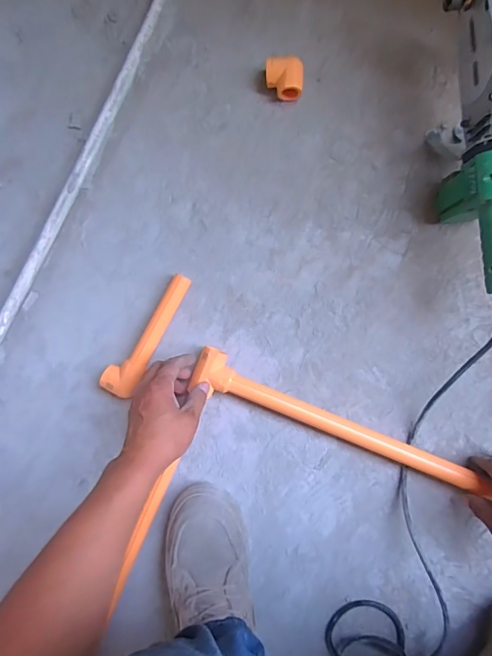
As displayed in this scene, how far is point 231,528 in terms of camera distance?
52.6 cm

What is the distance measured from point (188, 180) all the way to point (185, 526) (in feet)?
1.539

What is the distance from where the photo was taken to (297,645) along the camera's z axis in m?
0.557

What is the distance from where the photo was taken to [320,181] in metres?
0.561

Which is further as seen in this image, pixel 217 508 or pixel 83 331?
pixel 83 331

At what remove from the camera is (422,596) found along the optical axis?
54.8cm

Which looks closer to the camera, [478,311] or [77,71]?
[478,311]

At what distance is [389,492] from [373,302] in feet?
0.849

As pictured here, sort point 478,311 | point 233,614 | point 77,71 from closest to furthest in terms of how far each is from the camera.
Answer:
point 233,614 < point 478,311 < point 77,71

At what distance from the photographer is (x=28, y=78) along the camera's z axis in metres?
0.603

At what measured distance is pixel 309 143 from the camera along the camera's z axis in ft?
1.846

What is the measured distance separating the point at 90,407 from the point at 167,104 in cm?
44.8

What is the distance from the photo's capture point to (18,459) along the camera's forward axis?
1.953 ft

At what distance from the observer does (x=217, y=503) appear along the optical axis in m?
0.527

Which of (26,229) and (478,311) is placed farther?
(26,229)

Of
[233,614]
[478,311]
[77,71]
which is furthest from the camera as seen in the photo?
[77,71]

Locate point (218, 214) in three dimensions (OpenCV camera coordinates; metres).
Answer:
(-0.039, -0.161, 0.578)

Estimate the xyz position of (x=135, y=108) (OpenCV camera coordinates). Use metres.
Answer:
(-0.157, -0.312, 0.578)

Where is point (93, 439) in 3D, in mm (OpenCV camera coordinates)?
(-223, 163, 592)

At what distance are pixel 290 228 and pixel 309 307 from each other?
115mm

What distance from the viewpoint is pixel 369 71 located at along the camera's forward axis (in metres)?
0.561

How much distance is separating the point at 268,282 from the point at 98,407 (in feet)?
0.995

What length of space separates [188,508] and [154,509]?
0.052 metres
